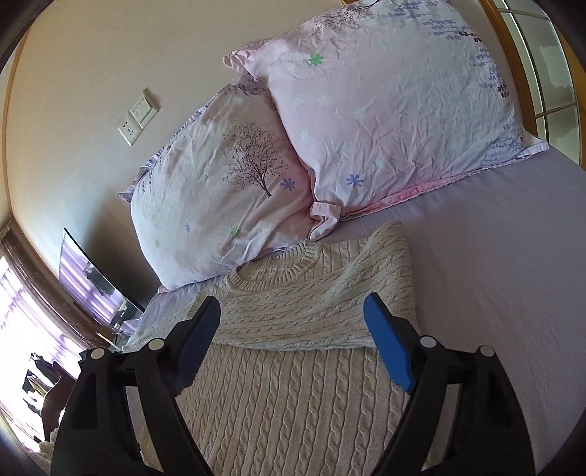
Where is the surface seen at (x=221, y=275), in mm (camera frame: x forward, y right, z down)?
(507, -163, 90)

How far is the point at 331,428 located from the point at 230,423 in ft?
0.43

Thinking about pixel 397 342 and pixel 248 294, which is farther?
pixel 248 294

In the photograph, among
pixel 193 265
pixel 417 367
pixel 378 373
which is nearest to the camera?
pixel 417 367

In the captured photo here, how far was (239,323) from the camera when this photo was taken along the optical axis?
0.33 metres

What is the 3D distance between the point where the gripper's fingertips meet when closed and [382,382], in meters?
0.13

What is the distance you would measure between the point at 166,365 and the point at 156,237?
0.51m

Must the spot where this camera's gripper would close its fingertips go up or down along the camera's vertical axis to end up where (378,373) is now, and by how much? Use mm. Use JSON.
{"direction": "down", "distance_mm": 88}

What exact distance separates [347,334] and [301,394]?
0.08m

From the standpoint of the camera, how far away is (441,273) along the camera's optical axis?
215 mm

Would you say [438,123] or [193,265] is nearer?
[438,123]

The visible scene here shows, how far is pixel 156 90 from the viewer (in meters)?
0.41

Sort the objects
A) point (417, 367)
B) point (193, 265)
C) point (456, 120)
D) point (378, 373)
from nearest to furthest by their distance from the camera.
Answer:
point (417, 367)
point (378, 373)
point (456, 120)
point (193, 265)

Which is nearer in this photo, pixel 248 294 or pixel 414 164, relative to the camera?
pixel 414 164

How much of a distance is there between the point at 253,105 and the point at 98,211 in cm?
77.7

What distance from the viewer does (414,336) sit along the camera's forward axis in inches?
2.95

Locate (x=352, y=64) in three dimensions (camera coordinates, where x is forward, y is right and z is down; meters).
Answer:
(0.240, 0.086, -0.243)

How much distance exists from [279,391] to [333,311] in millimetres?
112

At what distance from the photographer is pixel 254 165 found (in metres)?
0.38

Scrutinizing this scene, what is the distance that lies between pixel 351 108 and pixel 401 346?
304mm

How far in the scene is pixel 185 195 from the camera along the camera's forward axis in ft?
1.35

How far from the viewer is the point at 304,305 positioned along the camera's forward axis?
0.942 ft

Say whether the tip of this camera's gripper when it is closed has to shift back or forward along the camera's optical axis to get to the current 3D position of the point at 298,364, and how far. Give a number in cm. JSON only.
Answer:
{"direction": "forward", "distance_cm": 9.1}

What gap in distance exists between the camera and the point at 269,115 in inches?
14.27

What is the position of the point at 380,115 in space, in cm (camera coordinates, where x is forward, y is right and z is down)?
(26.2, 12.3, -16.8)

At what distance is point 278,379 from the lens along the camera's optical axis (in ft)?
0.72

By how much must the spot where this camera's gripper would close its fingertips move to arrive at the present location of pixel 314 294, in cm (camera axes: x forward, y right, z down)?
(16.5, 3.0, 4.1)
